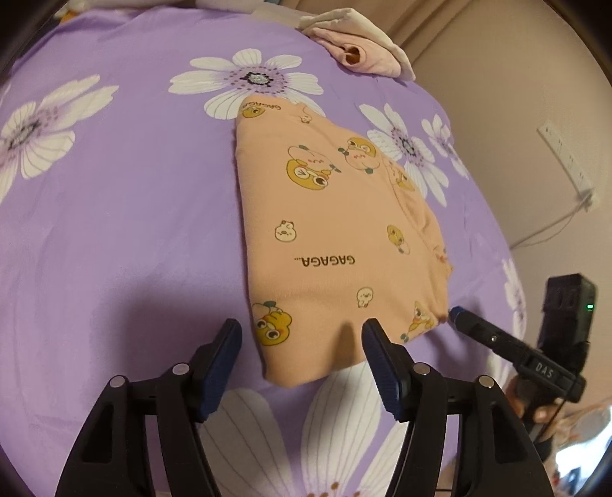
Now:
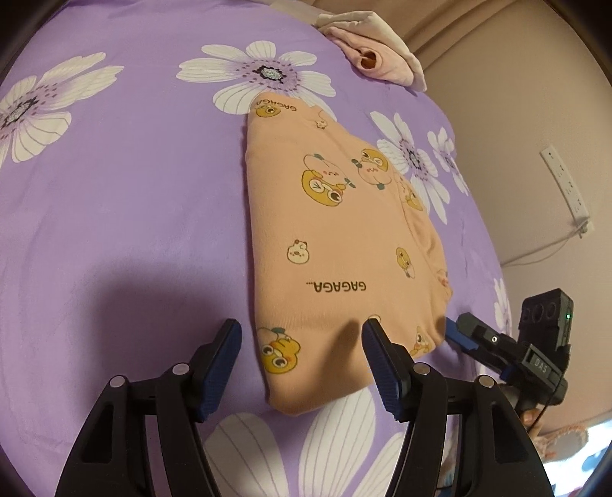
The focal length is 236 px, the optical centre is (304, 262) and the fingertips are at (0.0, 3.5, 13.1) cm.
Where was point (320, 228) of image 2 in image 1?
[306, 209]
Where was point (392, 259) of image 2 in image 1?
[384, 236]
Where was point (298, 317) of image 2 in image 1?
[288, 291]
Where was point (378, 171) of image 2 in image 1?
[366, 157]
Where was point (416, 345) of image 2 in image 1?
[415, 319]
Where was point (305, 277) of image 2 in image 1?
[293, 253]
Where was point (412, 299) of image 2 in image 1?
[407, 274]
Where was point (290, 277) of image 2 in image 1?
[278, 254]
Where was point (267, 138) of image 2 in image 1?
[254, 136]
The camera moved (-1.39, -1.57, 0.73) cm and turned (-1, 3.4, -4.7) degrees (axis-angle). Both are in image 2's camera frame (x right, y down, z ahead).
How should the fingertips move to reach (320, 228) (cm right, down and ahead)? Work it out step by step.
Match in image 1: (306, 209)
Lens distortion: small
With the camera's turn undone = (306, 209) rotated by (1, -3.4, 4.7) degrees = (297, 204)
Disparity in y = 204 - 228 = -24 px
Pixels from centre = 204 - 262 = -58 px
Depth = (focal length * move down - pixels from centre * move ahead) / disparity = (236 * (-1.57) - (-58) * 0.73) / (-24) = (-370.52 - (-42.34)) / (-24) = -328.18 / (-24) = 13.7 cm
Right of the camera = (x - centre x) * depth / focal length = (320 - 304) * 13.7 / 236 = 0.9 cm
Down from the camera = (y - centre y) * depth / focal length = (228 - 262) * 13.7 / 236 = -2.0 cm
From the fingertips = (right, down, depth) - fingertips = (0.9, -2.0, 13.7) - (0.0, 3.5, 13.1) = (0.9, -5.5, 0.6) cm
Between the fingers? no
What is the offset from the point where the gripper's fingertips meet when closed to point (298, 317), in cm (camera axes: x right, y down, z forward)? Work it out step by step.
Match in image 1: (288, 291)
Lens distortion: small
With the camera's turn undone = (288, 291) rotated by (1, -3.4, 4.7) degrees = (272, 285)
Disparity in y = 285 - 317 = -32 px
Pixels from centre = 285 - 262 = 23 px
Depth = (focal length * move down - pixels from centre * move ahead) / disparity = (236 * (-1.57) - 23 * 0.73) / (-32) = (-370.52 - 16.79) / (-32) = -387.31 / (-32) = 12.1 cm
Right of the camera = (x - centre x) * depth / focal length = (298 - 304) * 12.1 / 236 = -0.3 cm
Down from the camera = (y - centre y) * depth / focal length = (317 - 262) * 12.1 / 236 = 2.8 cm
From the fingertips = (right, down, depth) - fingertips = (-0.3, 2.8, 12.1) - (0.0, 3.5, 13.1) = (-0.3, -0.7, -1.0) cm
Between the fingers? yes
